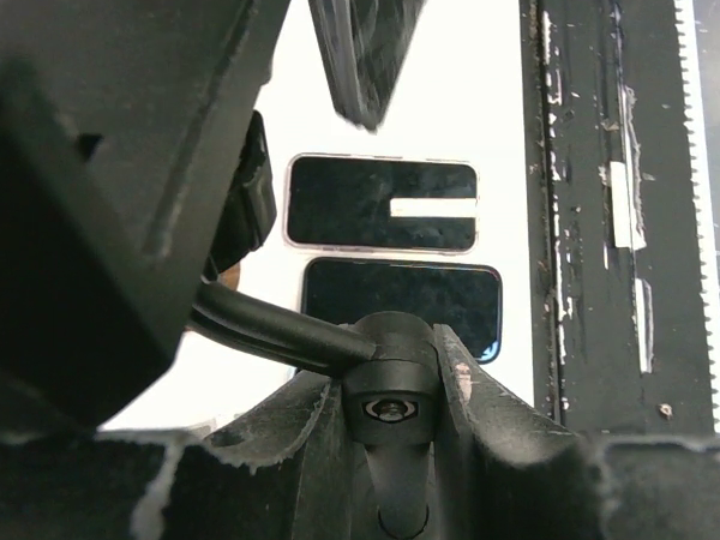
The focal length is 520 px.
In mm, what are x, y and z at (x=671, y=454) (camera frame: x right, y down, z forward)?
(20, 12, 32)

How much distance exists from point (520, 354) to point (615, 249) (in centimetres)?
11.3

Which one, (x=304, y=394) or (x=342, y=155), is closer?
(x=304, y=394)

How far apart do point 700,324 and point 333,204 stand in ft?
0.977

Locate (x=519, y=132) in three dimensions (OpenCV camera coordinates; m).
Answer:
(0.129, -0.112, 0.412)

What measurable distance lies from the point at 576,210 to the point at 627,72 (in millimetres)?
126

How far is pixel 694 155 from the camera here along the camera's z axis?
39.6 cm

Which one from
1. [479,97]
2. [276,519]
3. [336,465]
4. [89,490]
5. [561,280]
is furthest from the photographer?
[479,97]

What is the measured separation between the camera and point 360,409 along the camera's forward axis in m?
0.105

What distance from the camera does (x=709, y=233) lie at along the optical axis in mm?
386

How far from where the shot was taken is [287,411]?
88 mm

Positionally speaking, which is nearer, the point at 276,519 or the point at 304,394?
the point at 276,519

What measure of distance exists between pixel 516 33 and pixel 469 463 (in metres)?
0.436

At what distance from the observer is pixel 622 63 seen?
0.412 meters

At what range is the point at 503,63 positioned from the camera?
0.421 m

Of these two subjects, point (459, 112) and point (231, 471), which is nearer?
point (231, 471)

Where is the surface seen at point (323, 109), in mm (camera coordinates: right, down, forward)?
(-29, -130, 424)

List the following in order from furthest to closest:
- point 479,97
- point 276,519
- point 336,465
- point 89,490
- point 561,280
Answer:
point 479,97 > point 561,280 > point 336,465 > point 276,519 > point 89,490

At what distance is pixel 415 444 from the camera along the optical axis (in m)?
0.113

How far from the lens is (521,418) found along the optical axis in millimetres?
81

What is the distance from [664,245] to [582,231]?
0.212 ft

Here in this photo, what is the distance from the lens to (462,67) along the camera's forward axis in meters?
0.422

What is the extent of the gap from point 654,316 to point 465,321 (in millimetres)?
148
